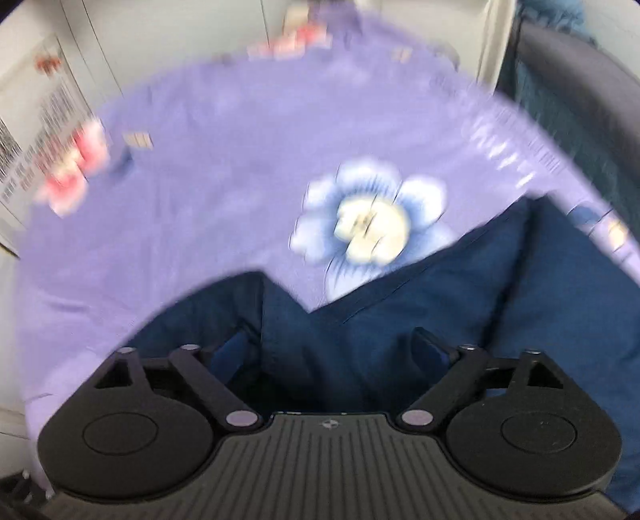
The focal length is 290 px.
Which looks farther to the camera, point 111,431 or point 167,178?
point 167,178

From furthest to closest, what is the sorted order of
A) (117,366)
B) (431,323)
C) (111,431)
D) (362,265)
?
(362,265), (431,323), (117,366), (111,431)

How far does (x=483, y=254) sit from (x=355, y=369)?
101 millimetres

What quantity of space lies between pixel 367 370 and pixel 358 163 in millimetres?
173

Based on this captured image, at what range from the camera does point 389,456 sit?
4.6 centimetres

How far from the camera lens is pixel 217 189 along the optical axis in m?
0.241

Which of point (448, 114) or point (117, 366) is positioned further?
point (448, 114)

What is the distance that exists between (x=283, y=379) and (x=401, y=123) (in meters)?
0.255

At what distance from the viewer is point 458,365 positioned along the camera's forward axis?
79mm

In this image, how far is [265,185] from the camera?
238 millimetres

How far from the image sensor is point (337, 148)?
0.253m

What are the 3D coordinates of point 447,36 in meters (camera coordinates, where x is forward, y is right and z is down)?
(0.455, 0.253, -0.483)

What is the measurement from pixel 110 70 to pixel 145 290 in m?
1.014

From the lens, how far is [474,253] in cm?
16.2

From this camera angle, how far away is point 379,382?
0.445ft

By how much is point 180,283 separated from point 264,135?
166 mm

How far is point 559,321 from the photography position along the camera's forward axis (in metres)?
0.126

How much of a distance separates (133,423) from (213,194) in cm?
22.2

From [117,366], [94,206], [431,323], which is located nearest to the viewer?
[117,366]

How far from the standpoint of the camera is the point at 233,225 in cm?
22.1

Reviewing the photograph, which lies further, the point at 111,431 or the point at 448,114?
the point at 448,114

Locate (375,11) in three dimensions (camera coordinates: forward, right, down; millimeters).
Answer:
(413, 89, -490)

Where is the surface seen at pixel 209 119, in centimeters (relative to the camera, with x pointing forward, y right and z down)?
(29.8, -14.2, -16.8)
